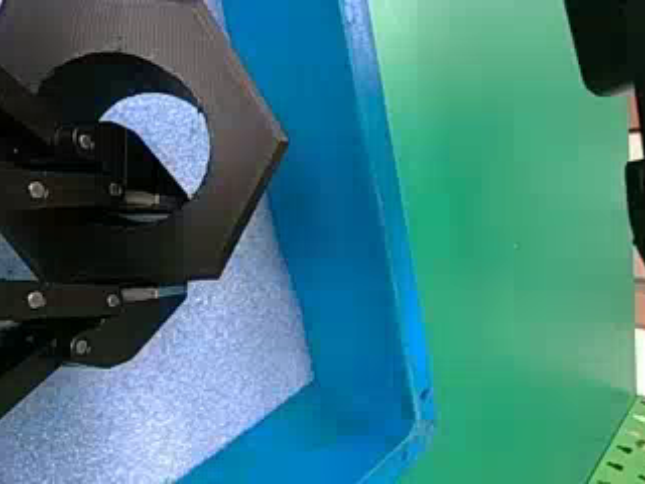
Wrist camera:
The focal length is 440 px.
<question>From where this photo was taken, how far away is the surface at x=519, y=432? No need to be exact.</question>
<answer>Around 535 millimetres.</answer>
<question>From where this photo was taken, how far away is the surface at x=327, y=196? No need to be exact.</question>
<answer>Around 243 millimetres.</answer>
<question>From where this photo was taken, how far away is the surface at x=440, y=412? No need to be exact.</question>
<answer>Around 428 millimetres.</answer>
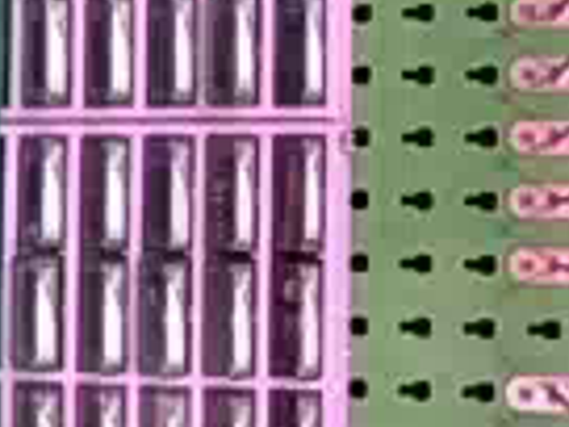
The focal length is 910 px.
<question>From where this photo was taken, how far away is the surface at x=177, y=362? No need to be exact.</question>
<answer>Around 580 millimetres.</answer>
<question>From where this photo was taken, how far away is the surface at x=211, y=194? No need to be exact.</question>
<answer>Around 580 millimetres.</answer>
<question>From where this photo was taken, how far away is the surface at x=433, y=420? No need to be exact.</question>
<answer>Around 709 millimetres.</answer>
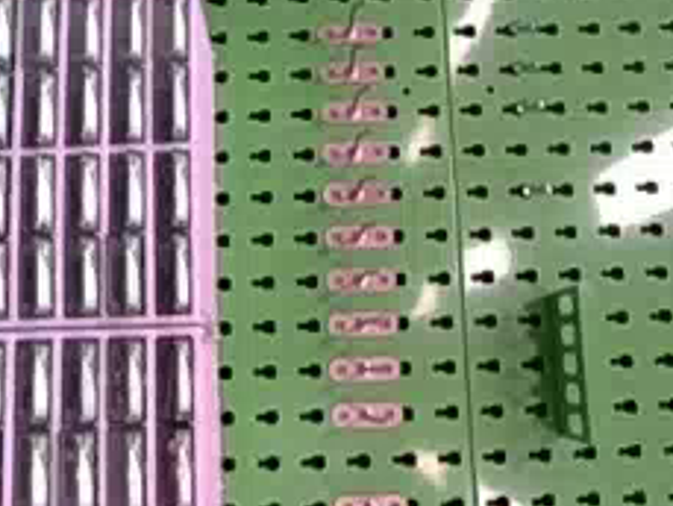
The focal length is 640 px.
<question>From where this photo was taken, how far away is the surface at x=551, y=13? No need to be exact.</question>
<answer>Around 809 millimetres.</answer>
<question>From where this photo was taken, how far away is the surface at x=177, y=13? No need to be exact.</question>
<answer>Around 598 millimetres.</answer>
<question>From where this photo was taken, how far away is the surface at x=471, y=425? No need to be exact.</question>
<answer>Around 709 millimetres.</answer>
